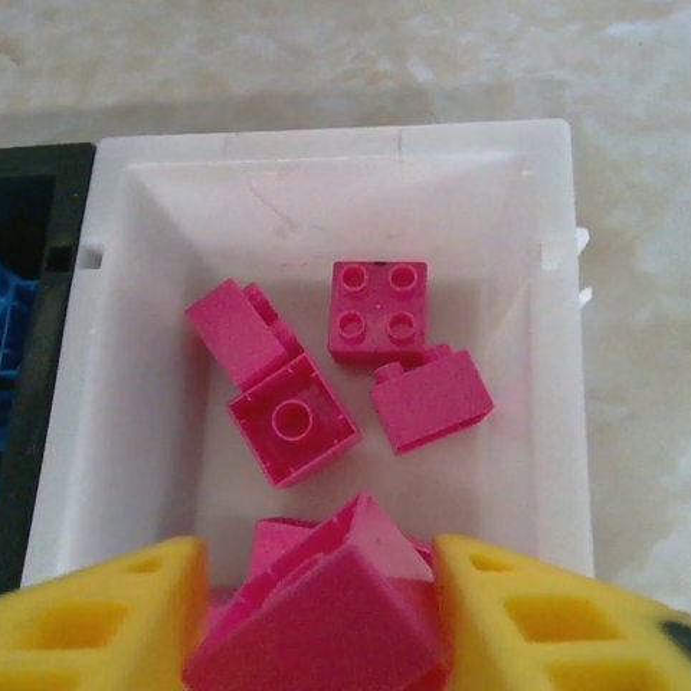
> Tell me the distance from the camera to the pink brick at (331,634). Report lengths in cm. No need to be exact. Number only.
8
